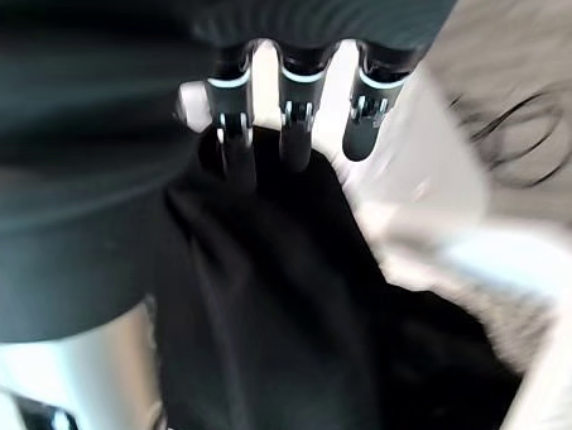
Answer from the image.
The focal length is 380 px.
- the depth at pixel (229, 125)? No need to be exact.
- 14 centimeters
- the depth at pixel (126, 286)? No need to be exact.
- 8 centimeters
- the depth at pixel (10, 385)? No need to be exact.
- 8 centimeters
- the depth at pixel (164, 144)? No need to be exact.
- 7 centimeters
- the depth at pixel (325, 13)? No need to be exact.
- 7 centimeters
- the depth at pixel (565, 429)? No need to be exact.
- 21 centimeters
